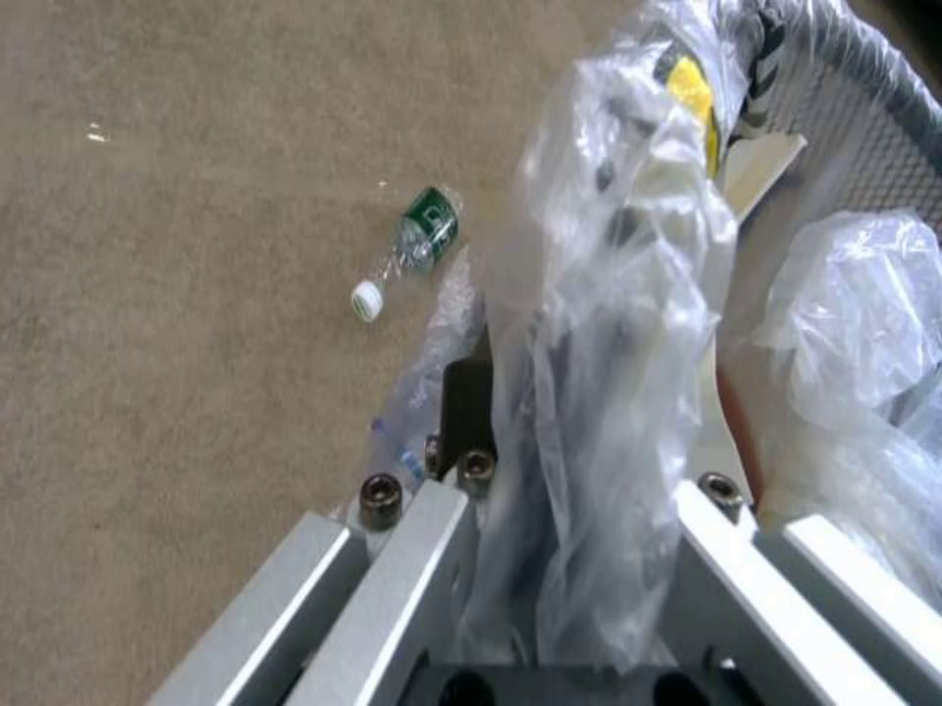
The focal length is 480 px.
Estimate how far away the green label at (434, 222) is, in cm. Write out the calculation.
Actual size ≈ 4.5 cm
Edge pixels: (422, 231), (453, 209)
Apparent size = sqrt((453 - 422)^2 + (231 - 209)^2) = 38 px
Depth = focal length * actual size / apparent size = 480 * 4.5 / 38 = 56.8 cm
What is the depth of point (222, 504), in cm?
41.9
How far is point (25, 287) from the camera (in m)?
0.423
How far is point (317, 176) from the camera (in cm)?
55.5
